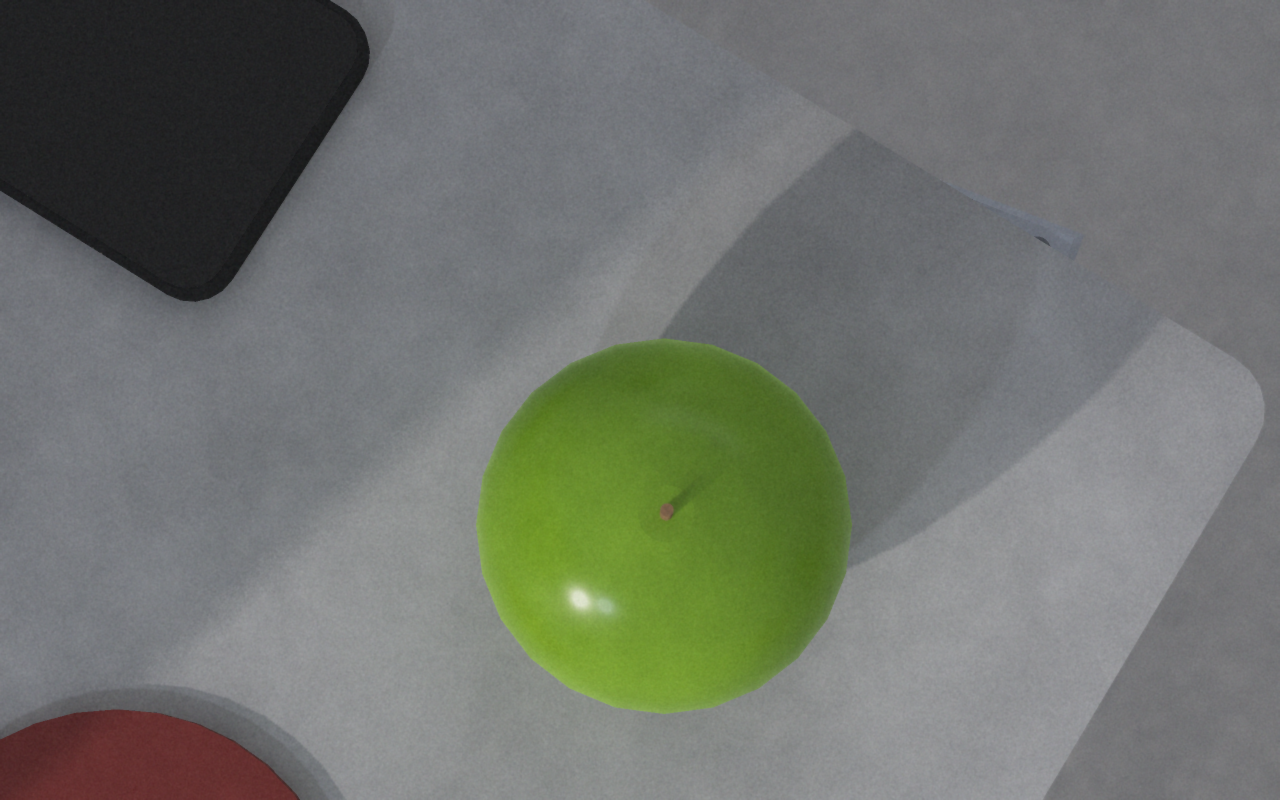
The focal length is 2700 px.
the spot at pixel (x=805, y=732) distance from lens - 579mm.
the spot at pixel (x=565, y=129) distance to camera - 594mm.
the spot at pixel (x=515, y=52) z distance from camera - 596mm.
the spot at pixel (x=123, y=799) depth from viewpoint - 573mm.
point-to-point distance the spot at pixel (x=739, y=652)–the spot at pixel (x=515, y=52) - 153mm.
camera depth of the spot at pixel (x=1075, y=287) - 591mm.
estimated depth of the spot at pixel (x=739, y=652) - 523mm.
